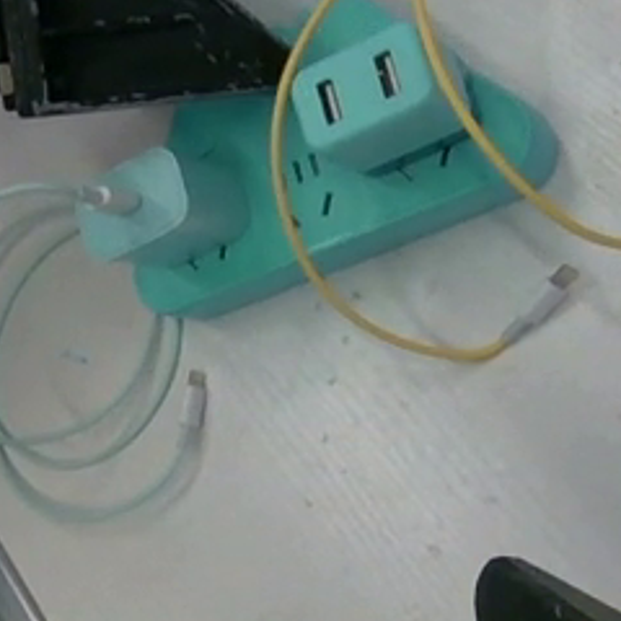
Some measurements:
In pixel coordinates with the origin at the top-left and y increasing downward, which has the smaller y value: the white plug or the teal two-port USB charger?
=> the teal two-port USB charger
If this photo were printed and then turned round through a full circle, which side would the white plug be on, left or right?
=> left
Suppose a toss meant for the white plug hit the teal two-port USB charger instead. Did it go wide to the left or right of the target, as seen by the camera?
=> right
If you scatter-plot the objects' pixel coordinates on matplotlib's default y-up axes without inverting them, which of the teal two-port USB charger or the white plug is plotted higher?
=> the white plug
